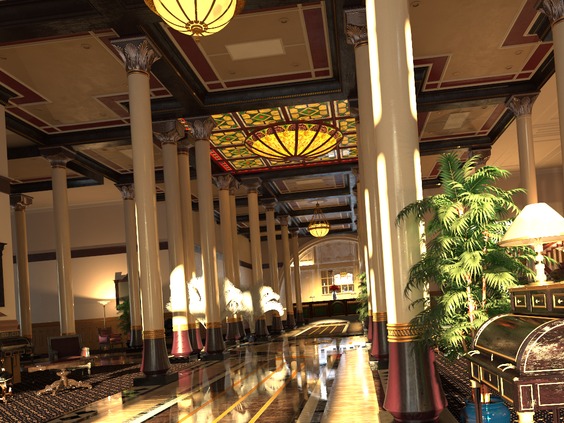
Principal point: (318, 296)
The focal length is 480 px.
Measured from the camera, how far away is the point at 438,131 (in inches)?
585

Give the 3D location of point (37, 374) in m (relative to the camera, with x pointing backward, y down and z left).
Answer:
(-11.48, 1.87, 6.75)

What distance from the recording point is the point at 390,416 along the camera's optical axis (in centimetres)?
398

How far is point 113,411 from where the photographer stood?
236 inches

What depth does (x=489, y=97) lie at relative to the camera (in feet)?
39.0

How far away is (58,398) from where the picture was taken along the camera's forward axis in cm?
743

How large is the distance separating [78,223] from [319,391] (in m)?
18.3

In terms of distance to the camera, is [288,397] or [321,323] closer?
[288,397]

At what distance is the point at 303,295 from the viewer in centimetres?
3336

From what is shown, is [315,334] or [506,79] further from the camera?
[315,334]

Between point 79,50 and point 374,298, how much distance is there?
7.19 meters

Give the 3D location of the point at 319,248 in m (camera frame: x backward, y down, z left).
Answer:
(-33.30, -3.39, 0.08)

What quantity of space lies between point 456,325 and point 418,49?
8.38 meters

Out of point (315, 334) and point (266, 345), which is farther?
point (315, 334)

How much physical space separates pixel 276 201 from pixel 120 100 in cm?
1017

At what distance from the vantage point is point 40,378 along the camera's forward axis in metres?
10.5

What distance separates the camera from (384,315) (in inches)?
307

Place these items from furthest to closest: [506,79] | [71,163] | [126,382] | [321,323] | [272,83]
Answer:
1. [321,323]
2. [71,163]
3. [506,79]
4. [272,83]
5. [126,382]

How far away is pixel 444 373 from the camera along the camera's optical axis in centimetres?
688

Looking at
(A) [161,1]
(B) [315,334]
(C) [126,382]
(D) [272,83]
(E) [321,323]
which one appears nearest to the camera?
(A) [161,1]

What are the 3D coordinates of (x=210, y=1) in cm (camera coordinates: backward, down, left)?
(-532, -328, 126)

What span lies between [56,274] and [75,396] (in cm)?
1545

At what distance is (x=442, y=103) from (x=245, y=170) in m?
7.67
